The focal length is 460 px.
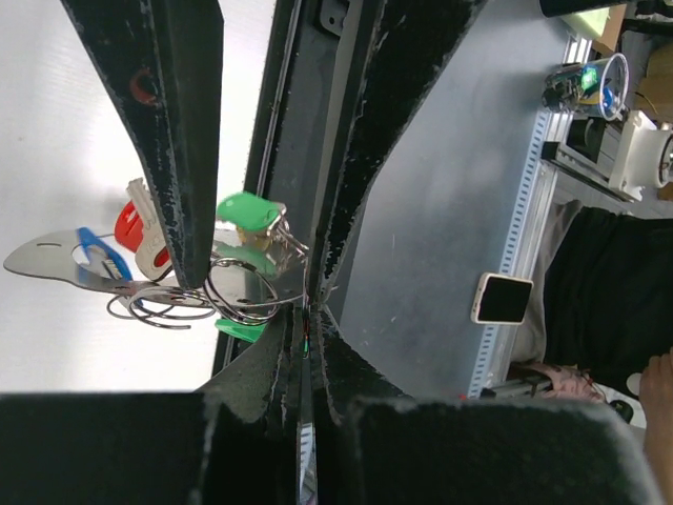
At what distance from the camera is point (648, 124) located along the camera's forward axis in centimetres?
93.4

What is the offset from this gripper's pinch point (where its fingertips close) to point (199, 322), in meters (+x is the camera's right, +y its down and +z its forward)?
(-0.114, 0.043, 0.255)

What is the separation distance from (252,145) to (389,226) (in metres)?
0.209

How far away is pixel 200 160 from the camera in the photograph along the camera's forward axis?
0.096 meters

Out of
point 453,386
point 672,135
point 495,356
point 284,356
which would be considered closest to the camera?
point 284,356

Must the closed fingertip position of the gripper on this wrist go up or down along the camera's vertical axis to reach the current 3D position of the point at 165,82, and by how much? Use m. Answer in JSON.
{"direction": "up", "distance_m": 0.048}

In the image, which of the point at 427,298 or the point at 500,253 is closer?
the point at 427,298

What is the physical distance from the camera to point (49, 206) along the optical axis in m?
0.307

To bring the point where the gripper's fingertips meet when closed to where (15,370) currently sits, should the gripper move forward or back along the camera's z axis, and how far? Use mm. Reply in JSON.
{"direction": "forward", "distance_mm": 164}

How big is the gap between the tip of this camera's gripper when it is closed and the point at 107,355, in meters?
0.277

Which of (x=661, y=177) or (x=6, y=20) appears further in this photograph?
(x=661, y=177)

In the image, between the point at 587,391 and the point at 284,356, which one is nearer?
the point at 284,356

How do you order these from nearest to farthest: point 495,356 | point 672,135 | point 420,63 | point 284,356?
point 420,63 → point 284,356 → point 495,356 → point 672,135

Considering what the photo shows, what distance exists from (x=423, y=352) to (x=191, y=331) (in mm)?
363

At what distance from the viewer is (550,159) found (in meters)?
0.762

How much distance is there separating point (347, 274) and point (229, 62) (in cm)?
25.2

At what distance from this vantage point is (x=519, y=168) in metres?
0.727

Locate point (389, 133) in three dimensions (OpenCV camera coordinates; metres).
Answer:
(0.009, -0.021, 0.081)

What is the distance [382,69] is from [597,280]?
1.064 meters

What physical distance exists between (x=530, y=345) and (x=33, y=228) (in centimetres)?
96.9

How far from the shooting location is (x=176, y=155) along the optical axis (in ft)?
0.274

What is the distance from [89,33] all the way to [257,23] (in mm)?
354

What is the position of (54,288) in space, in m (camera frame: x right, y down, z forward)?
(-0.205, 0.026, 0.319)

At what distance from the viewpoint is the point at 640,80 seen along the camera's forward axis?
3374 mm

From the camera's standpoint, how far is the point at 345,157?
0.277 feet

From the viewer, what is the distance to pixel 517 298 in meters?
0.782

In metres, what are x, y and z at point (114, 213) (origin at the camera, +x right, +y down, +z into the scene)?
(-0.168, -0.030, 0.336)
